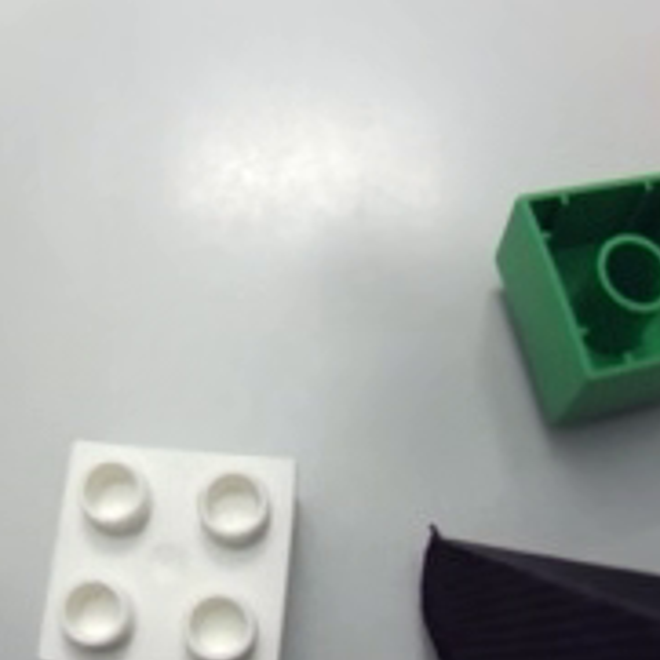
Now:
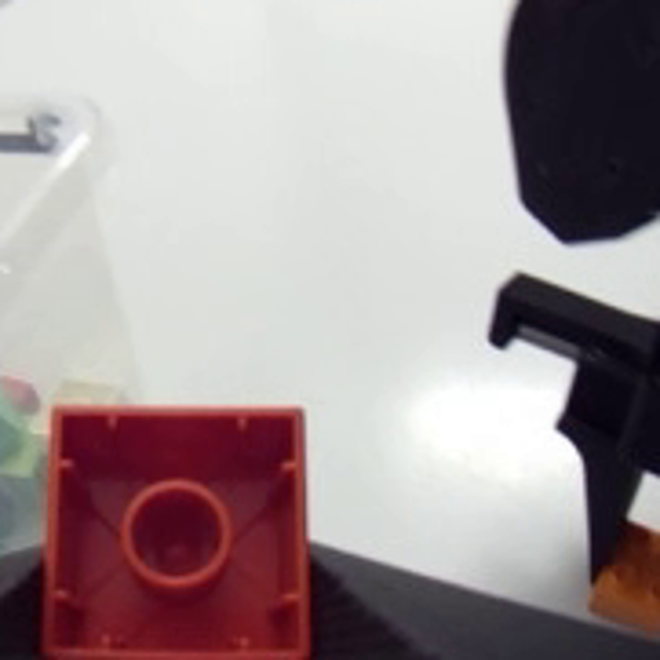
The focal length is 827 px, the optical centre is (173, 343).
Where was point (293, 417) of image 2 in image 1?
moved
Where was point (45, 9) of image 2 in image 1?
out of view
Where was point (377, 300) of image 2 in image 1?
out of view
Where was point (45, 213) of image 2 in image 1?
out of view
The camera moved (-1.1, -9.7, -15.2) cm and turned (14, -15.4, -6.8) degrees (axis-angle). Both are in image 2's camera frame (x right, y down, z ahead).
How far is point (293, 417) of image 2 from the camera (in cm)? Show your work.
In image 1: it moved, so can't triangulate
Depth by eye ≈ 10.2 cm
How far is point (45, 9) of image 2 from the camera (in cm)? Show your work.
In image 1: out of view, so can't triangulate
Depth by eye ≈ 78.3 cm
